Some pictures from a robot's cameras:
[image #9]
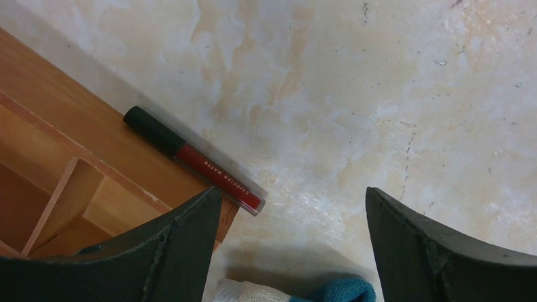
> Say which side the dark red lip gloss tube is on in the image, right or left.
left
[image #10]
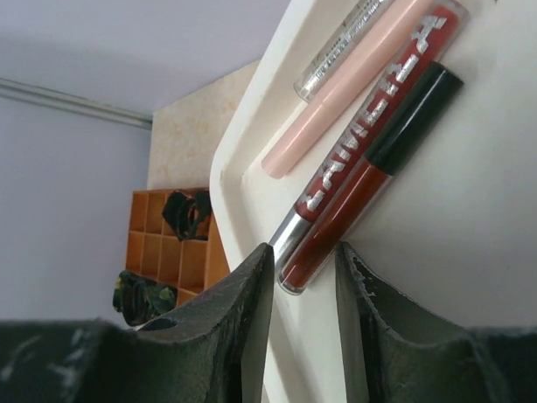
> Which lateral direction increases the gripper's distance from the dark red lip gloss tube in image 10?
left
